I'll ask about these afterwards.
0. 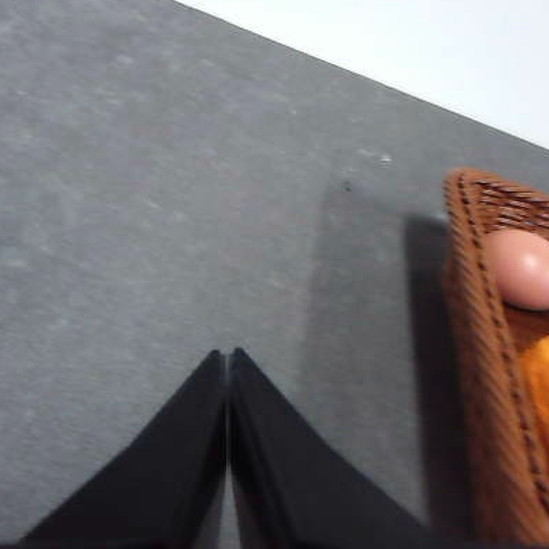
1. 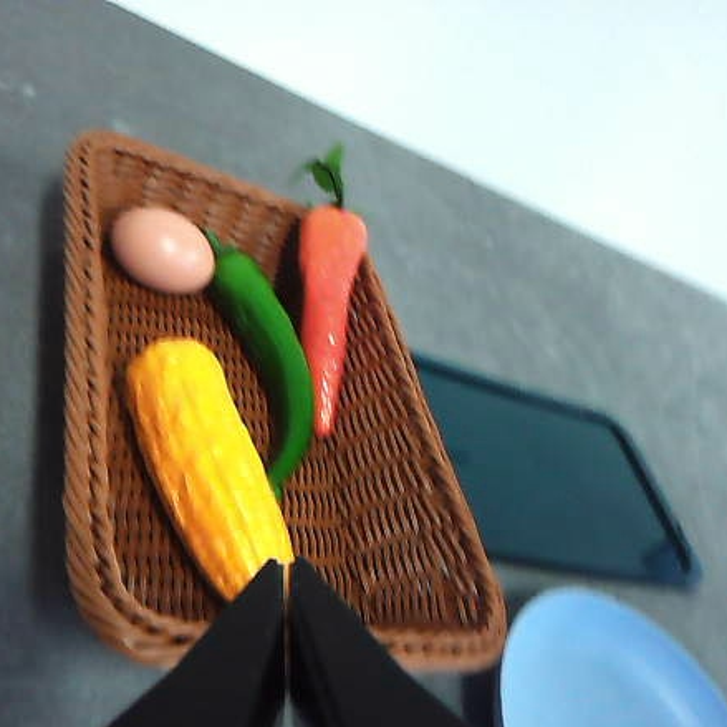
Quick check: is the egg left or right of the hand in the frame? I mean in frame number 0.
Right
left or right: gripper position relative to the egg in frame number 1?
Right
